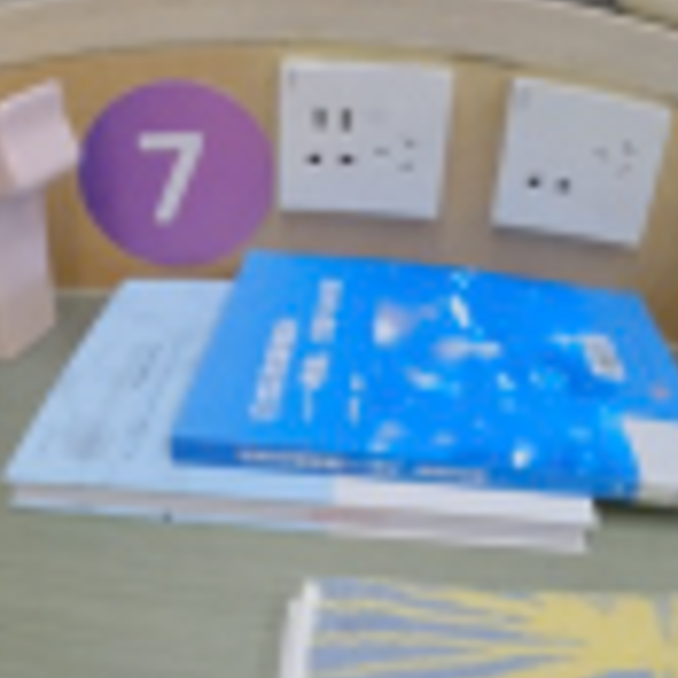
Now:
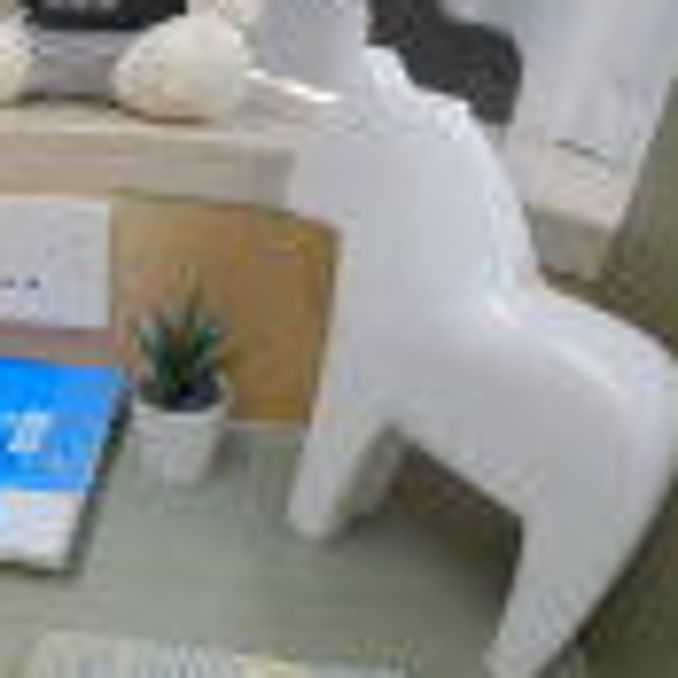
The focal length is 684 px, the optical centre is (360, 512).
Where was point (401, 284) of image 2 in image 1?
out of view
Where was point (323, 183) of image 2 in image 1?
out of view
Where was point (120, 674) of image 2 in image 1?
out of view
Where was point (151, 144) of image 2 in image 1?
out of view
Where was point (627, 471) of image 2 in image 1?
out of view
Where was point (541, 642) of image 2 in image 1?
out of view
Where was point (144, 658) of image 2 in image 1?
out of view
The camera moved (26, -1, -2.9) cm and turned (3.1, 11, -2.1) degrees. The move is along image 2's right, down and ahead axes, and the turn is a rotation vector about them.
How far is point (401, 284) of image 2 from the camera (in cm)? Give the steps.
Same point in image 1: out of view, so can't triangulate
Depth by eye: about 29.2 cm
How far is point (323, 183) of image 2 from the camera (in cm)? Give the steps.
Same point in image 1: out of view, so can't triangulate
Depth by eye: about 30.8 cm
